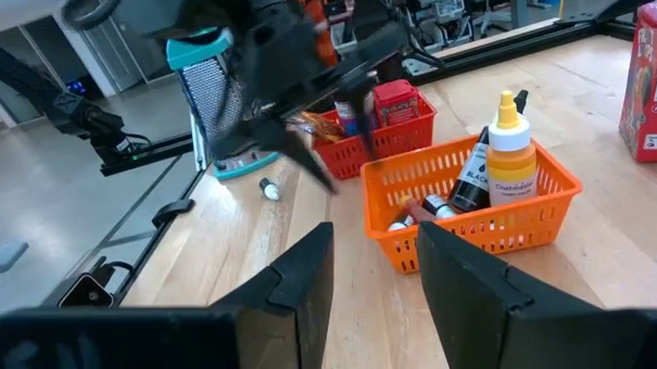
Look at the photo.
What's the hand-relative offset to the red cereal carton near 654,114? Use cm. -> Right 25.1 centimeters, up 0.2 centimeters and forward 19.6 centimeters.
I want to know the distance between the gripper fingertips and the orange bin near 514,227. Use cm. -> 18.8 centimeters.
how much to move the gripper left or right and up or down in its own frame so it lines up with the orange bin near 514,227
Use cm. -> Right 11.5 centimeters and down 6.9 centimeters.
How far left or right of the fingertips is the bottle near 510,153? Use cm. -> Right 11.0 centimeters.
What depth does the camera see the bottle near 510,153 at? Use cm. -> 24.9 centimeters.
